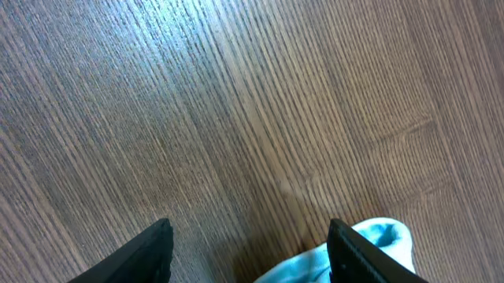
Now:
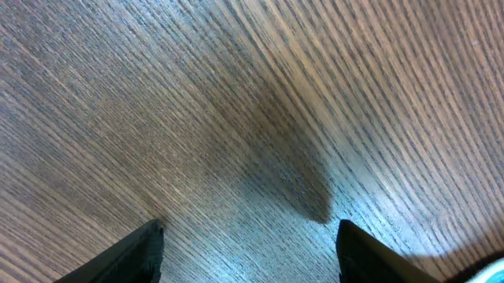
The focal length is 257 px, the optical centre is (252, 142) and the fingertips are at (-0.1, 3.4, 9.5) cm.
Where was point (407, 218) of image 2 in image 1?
[286, 172]
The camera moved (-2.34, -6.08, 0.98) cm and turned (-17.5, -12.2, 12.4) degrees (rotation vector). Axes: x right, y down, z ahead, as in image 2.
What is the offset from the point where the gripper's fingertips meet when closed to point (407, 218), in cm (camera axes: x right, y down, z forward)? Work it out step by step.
Same point in image 1: (286, 172)
Lens distortion: small
Without the rotation = (286, 172) rotated by (17.5, 12.2, -12.4) degrees = (343, 78)
Disparity in y = 78 − 218 = -140 px
Pixels from centre = 78 − 142 = -64 px
Depth = (focal length × move down − pixels from centre × move ahead) ÷ disparity = (257 × (-6.08) − (-64) × 0.98) ÷ (-140) = (-1562.56 − (-62.72)) ÷ (-140) = -1499.84 ÷ (-140) = 10.7 cm
Right of the camera = (x − centre x) × depth ÷ focal length = (407 − 252) × 10.7 ÷ 257 = 6.5 cm
Down from the camera = (y − centre y) × depth ÷ focal length = (218 − 142) × 10.7 ÷ 257 = 3.2 cm
From the fingertips = (right, down, depth) − fingertips = (6.5, 3.2, 10.7) − (-0.1, 3.4, 9.5) = (6.6, -0.2, 1.2) cm
Between the fingers? no
